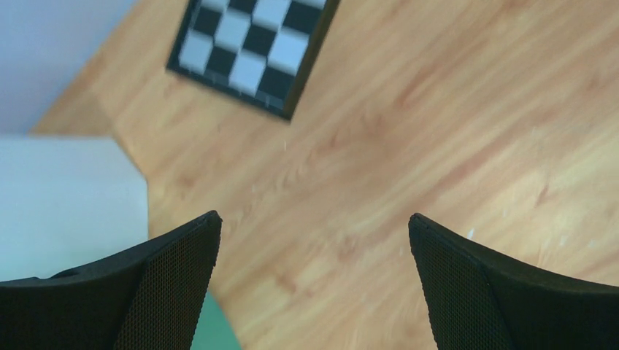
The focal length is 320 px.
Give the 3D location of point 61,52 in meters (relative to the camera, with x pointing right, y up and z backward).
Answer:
(-0.344, 0.172, -0.423)

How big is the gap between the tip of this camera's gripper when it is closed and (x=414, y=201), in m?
0.208

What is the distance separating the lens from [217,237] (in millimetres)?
144

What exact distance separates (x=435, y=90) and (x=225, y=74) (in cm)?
22.5

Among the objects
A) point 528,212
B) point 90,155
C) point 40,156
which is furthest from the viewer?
point 90,155

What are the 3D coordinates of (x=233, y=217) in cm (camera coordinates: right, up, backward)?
(-10.1, -4.9, -39.0)

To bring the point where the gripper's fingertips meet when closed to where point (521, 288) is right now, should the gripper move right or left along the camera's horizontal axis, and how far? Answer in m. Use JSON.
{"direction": "right", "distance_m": 0.045}

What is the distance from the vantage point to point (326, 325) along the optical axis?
1.177 ft

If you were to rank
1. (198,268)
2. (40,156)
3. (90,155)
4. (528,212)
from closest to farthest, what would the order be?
(198,268) → (528,212) → (40,156) → (90,155)

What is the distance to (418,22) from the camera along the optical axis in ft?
1.060

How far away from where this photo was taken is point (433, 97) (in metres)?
0.321

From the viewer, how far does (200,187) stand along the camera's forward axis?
0.402 metres

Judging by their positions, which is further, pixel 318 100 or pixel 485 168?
pixel 318 100

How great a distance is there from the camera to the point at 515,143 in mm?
300

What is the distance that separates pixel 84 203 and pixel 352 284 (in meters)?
0.311

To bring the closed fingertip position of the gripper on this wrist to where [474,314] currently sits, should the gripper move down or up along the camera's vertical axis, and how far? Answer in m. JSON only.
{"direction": "down", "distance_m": 0.020}

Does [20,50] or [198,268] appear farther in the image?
[20,50]

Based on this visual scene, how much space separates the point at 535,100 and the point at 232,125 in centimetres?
32.3

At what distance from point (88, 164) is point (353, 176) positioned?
314mm

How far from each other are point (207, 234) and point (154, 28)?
40.0 centimetres

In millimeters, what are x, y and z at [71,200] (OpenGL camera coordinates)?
(-262, -24, -335)

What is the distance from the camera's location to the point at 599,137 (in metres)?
0.281

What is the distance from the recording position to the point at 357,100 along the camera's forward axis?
0.343 meters

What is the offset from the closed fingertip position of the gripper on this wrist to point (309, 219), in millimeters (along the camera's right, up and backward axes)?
(-6, -28, -213)

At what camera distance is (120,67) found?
43.4 centimetres

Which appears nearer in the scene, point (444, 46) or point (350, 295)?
point (444, 46)

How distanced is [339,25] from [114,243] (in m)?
0.369
